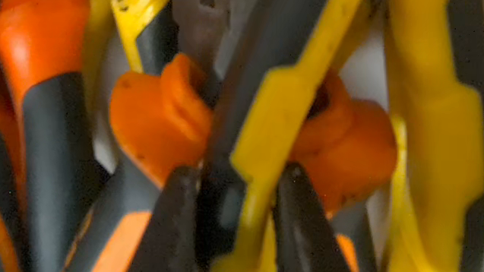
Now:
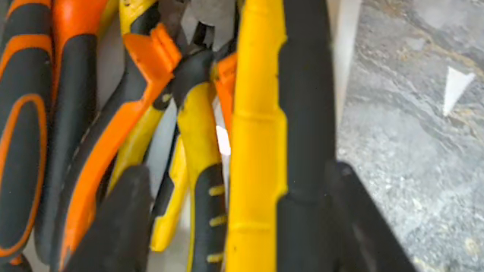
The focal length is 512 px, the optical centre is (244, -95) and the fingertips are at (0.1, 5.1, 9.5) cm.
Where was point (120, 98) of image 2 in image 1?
[118, 202]
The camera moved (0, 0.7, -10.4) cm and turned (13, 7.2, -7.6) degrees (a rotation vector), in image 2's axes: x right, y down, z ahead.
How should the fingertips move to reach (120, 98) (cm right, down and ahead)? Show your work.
In image 1: (118, 202)
Lens distortion: small
Corrected for the turn = (118, 202) rotated by (-13, -7.2, 7.6) degrees = (-41, 375)
Parallax in y = 375 − 98 = 277 px
Pixels from centre = 375 − (-95) = 470 px
Depth = (focal length × move down − pixels from centre × move ahead) / parallax = (512 × 0.7 − 470 × (-10.4)) / 277 = (358.4 − (-4888)) / 277 = 5246.4 / 277 = 18.9 cm
Right of the camera ≈ -4.6 cm
Down from the camera ≈ 6.7 cm
Offset = (right, down, depth) − fingertips = (-4.6, 6.7, 18.9) − (0.1, 5.1, 9.5) = (-4.7, 1.6, 9.4) cm
Between the fingers? no
